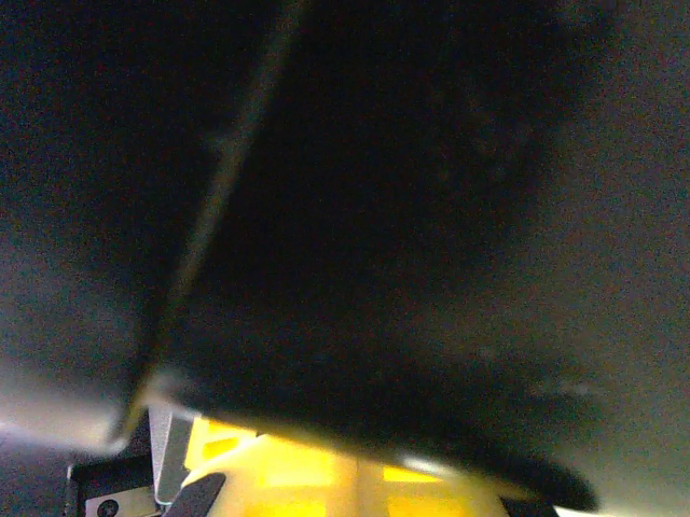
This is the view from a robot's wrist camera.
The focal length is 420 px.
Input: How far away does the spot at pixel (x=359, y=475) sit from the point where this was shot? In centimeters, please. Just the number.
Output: 6.2
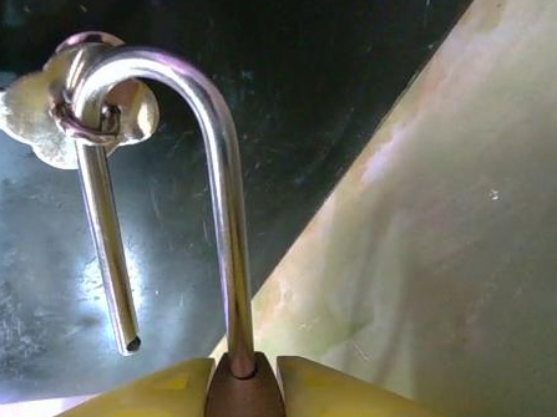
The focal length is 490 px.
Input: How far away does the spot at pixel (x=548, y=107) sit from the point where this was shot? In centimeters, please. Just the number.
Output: 7.1
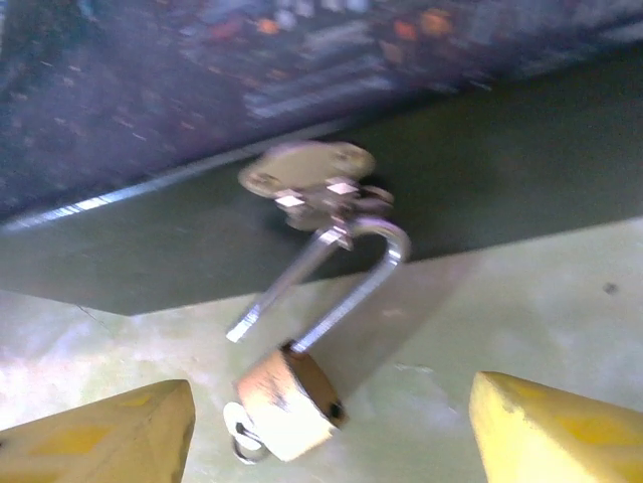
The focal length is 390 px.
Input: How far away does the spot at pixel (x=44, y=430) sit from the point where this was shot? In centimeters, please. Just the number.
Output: 6.9
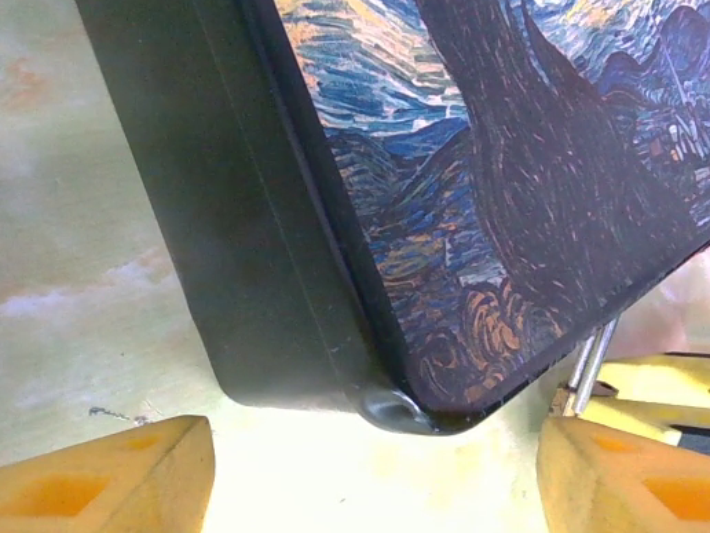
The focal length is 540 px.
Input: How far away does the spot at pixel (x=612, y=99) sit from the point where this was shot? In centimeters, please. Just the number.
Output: 13.3
